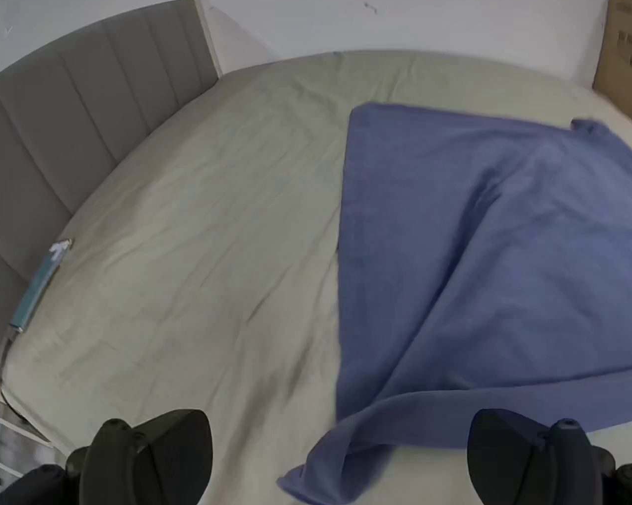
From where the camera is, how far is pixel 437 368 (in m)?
0.15

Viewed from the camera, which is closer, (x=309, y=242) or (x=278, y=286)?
(x=278, y=286)

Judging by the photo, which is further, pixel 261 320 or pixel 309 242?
pixel 309 242

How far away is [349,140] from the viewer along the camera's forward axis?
0.35m

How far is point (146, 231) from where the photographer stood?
0.998 ft

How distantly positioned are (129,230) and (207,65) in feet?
2.67

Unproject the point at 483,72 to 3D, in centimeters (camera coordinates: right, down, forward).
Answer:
(43.1, -50.5, 57.7)

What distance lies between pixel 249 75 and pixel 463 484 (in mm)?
1009

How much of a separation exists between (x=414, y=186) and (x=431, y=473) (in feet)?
0.82

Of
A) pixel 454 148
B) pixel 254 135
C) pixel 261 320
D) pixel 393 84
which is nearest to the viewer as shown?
pixel 261 320

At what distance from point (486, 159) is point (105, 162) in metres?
0.69

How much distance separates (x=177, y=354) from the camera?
0.618 feet

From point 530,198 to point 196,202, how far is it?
37.4 cm

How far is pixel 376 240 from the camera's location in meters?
0.23

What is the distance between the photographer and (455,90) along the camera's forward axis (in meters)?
0.47

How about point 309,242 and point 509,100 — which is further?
point 509,100

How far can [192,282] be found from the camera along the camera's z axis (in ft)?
0.77

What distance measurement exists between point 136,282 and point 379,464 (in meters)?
0.27

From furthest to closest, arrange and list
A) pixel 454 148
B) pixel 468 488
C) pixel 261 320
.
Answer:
pixel 454 148 > pixel 261 320 > pixel 468 488

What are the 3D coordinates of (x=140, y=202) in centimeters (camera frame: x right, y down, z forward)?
(-25.2, -7.8, 35.8)

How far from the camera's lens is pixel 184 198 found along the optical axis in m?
0.33

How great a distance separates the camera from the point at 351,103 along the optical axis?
44.4cm

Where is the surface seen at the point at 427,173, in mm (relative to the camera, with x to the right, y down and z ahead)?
(117, -87, 283)
